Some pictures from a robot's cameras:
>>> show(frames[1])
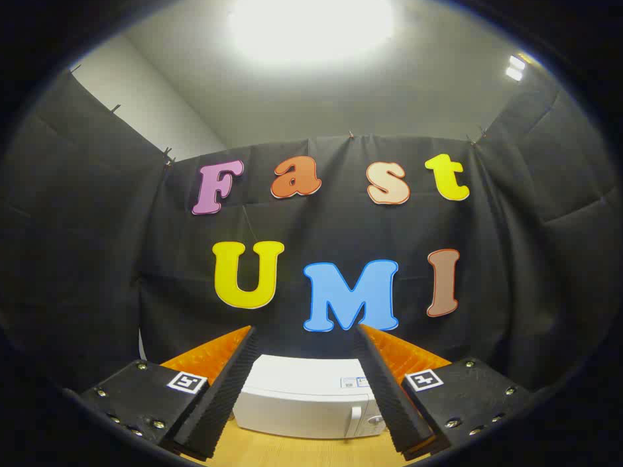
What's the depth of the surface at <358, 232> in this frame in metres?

around 0.784 m

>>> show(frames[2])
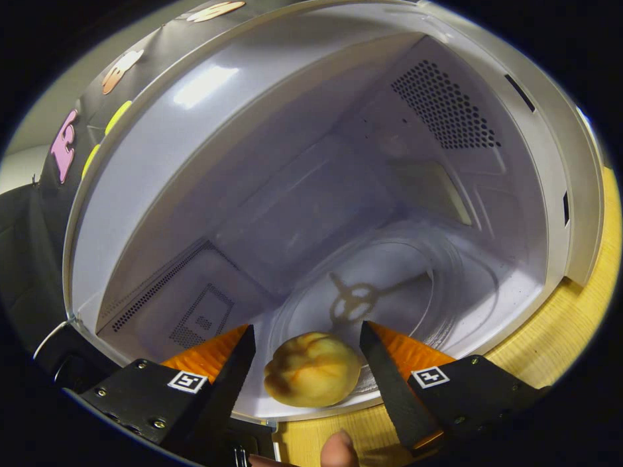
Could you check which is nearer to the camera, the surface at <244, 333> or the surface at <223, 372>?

the surface at <223, 372>

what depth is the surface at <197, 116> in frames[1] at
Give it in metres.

around 1.852 m

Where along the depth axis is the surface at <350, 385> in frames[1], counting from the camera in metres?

around 0.408 m

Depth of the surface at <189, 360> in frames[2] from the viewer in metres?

around 0.081 m

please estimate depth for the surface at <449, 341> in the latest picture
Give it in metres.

around 0.104 m

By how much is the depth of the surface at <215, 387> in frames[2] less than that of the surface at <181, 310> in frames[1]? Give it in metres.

0.705 m

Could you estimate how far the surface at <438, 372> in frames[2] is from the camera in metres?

around 0.061 m

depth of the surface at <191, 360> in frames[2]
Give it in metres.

around 0.082 m

